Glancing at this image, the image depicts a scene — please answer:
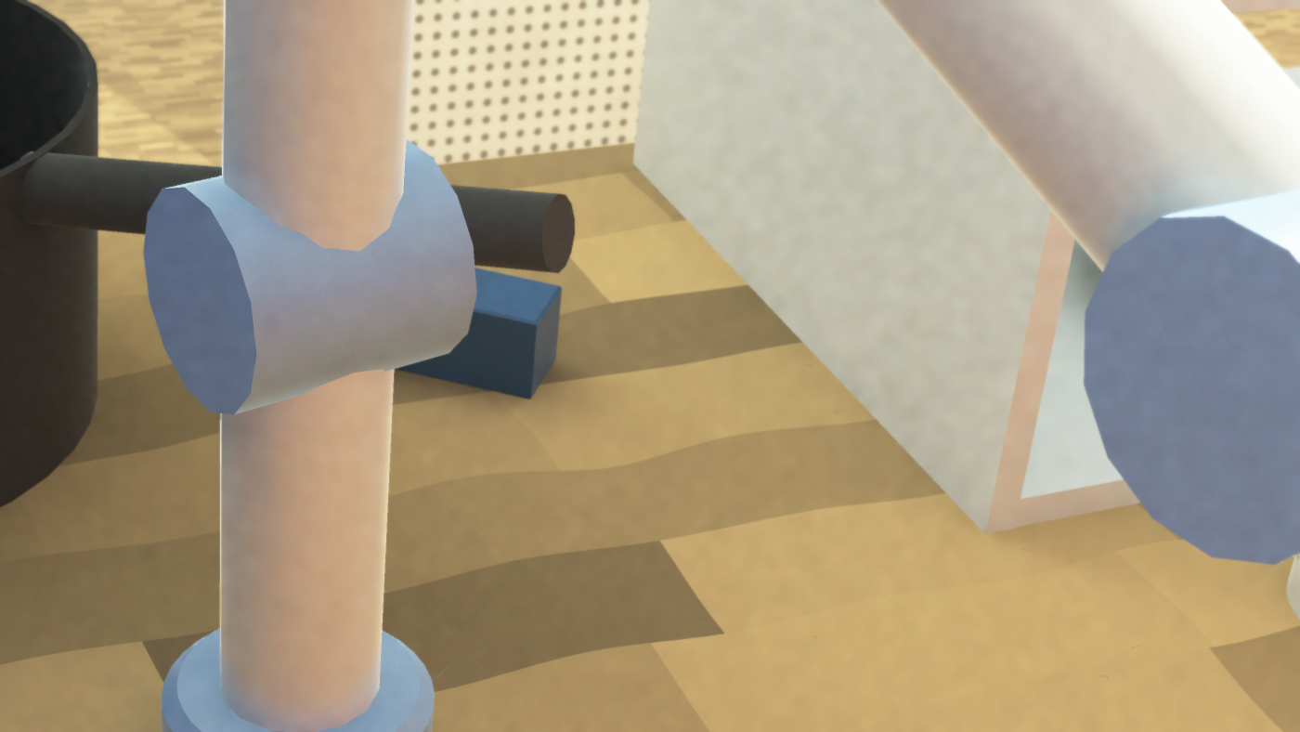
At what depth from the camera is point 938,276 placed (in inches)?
30.79

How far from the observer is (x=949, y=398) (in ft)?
2.58

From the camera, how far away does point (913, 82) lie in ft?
2.56

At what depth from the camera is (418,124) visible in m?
2.23

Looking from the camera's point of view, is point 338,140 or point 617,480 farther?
point 617,480

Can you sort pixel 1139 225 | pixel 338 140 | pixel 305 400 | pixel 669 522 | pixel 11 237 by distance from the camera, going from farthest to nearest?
pixel 669 522 > pixel 11 237 > pixel 305 400 > pixel 338 140 > pixel 1139 225

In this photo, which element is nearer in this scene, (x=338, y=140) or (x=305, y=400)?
(x=338, y=140)

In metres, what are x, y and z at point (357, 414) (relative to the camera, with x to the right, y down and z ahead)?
(-0.070, 0.012, 0.562)

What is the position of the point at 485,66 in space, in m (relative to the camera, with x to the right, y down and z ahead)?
(-0.156, -0.283, 2.228)

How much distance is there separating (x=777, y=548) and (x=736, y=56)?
22.2 centimetres

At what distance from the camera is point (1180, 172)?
0.36m

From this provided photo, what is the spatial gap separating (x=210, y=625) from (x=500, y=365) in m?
0.16

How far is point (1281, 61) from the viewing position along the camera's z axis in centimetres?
284.0

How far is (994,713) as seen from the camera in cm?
69.6

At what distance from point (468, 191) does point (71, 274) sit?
160mm

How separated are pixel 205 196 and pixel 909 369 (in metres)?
0.34

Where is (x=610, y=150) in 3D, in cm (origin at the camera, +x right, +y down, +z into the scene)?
(-1.7, -9.2, 100.3)

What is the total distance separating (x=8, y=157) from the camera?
0.82 metres

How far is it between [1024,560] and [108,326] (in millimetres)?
332

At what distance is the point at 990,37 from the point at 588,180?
60.9cm

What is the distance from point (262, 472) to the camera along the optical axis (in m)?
0.57

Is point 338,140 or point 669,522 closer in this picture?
point 338,140

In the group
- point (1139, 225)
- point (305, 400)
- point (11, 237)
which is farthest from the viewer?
point (11, 237)
